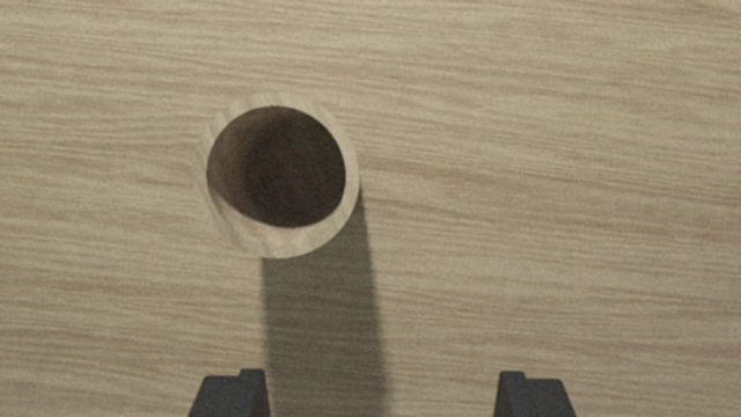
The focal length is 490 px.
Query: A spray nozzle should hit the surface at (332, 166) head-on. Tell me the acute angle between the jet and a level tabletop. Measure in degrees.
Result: approximately 90°
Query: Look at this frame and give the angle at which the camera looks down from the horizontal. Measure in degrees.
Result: approximately 83°
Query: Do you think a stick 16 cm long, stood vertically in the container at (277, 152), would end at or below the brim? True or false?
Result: false
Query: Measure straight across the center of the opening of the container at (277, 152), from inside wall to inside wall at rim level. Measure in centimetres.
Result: approximately 4 cm
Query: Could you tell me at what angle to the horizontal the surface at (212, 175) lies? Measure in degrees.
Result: approximately 90°
